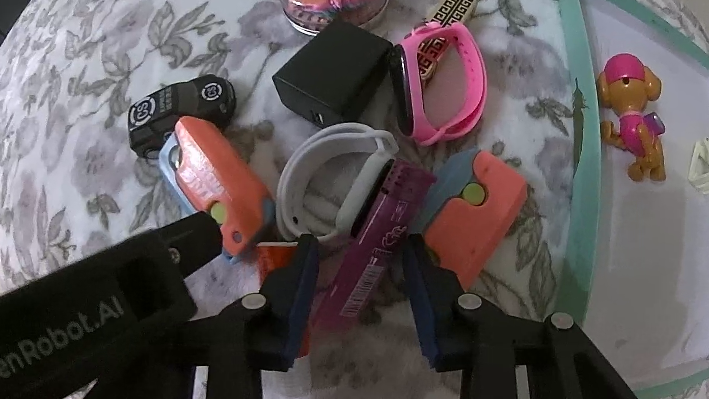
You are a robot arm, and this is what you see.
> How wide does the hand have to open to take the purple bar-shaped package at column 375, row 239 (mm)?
16 millimetres
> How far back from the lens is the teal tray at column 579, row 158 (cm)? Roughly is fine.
14 centimetres
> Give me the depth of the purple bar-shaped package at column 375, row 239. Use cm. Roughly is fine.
11 centimetres
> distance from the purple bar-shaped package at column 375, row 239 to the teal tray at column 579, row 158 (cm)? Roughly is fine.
12 centimetres
